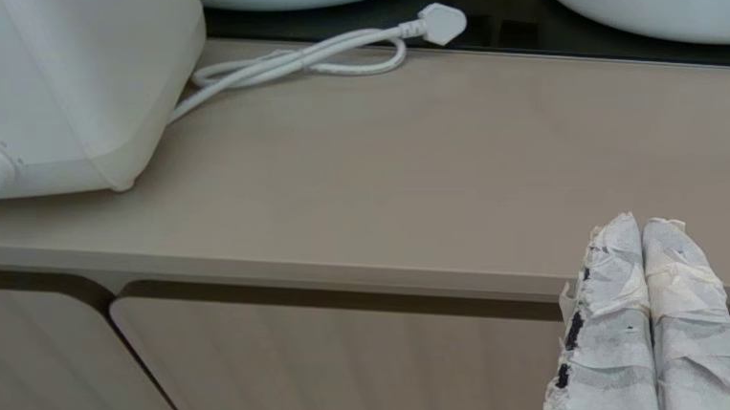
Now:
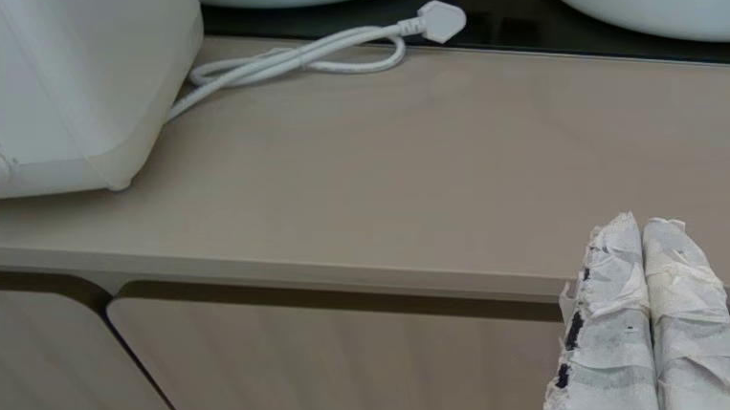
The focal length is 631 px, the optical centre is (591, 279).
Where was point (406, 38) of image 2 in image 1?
[407, 40]
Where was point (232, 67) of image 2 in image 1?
[235, 69]
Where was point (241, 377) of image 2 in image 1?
[243, 377]
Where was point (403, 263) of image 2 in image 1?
[404, 262]
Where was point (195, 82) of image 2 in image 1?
[198, 84]
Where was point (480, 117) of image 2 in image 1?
[481, 118]
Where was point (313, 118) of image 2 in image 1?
[315, 120]
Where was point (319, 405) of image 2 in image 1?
[320, 405]
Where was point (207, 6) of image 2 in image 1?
[209, 8]
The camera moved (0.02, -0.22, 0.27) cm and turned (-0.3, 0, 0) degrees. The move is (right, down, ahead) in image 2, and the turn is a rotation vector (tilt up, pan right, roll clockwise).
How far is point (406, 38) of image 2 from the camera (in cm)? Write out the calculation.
In image 1: (407, 40)
Lens distortion: small
Corrected for the turn = (407, 40) rotated by (0.3, 0, 0) degrees = (407, 36)
Parallax in y = 36 − 38 = -2 px, too small to triangulate
Depth ≈ 53.3 cm
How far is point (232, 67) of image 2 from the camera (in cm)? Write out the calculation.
In image 1: (235, 69)
Lens distortion: small
Corrected for the turn = (235, 69) rotated by (0.3, 0, 0) degrees = (234, 65)
Parallax in x = 234 − 232 = 2 px, too small to triangulate
Depth ≈ 49.2 cm
